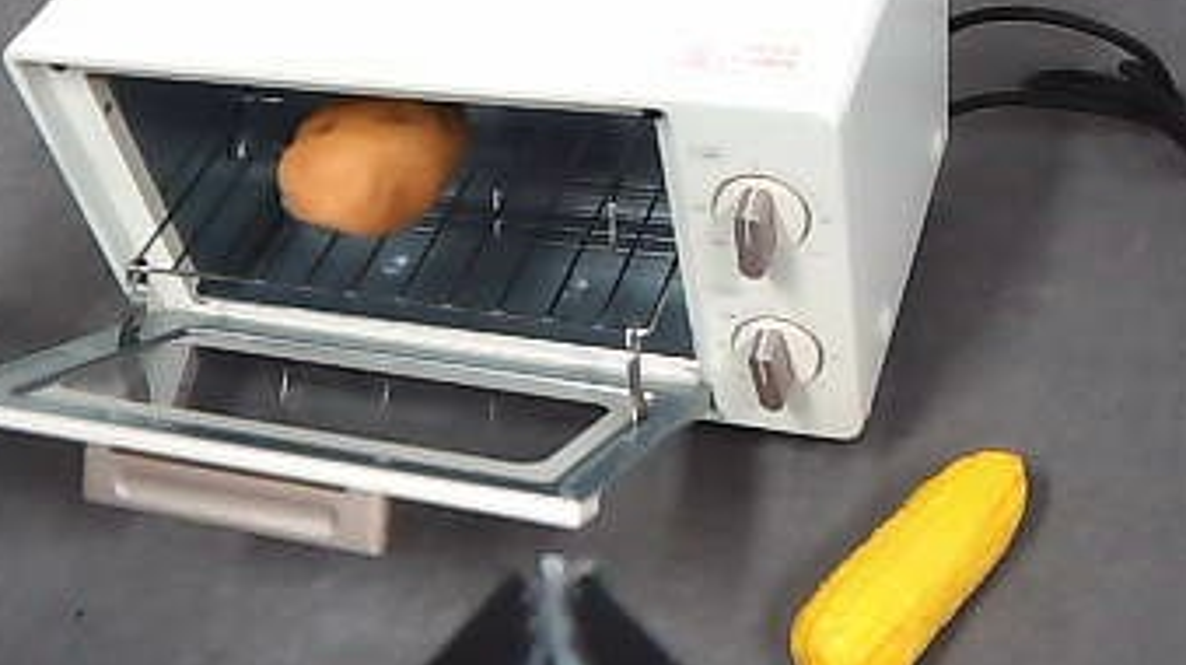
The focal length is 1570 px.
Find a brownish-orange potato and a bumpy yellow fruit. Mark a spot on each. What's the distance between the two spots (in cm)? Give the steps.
Brownish-orange potato: pixel (369, 166), depth ≈ 64.0 cm
Bumpy yellow fruit: pixel (879, 607), depth ≈ 58.9 cm
Offset in the image plane ≈ 26.0 cm
Depth offset = 64.0 − 58.9 = 5.1 cm
Distance = √(offset in the image plane² + depth offset²) = √(26.0² + 5.1²) = 26.5 cm
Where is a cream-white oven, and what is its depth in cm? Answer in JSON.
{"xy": [680, 19], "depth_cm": 59.6}
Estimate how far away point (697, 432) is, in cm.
71.6
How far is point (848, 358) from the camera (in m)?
0.63
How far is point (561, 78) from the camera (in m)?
0.58
